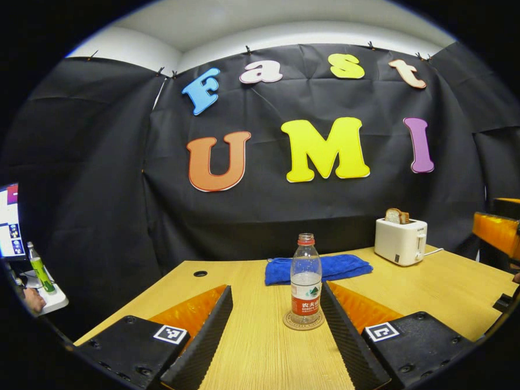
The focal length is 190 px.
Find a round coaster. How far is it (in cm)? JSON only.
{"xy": [288, 322], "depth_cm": 27.8}
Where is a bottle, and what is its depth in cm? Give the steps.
Pixel: (307, 262)
Endpoints: (290, 278), (321, 278)
Span in pixels = 321 - 290 = 31 px
True span ≈ 5.0 cm
Depth = focal length * true span / span in pixels = 190 * 5.0 / 31 = 30.6 cm
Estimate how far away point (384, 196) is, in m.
0.617
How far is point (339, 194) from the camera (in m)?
0.627
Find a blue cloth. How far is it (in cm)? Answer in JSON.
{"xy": [343, 265], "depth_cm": 48.9}
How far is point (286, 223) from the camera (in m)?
0.641
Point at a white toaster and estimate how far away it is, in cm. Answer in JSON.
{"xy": [400, 237], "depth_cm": 46.4}
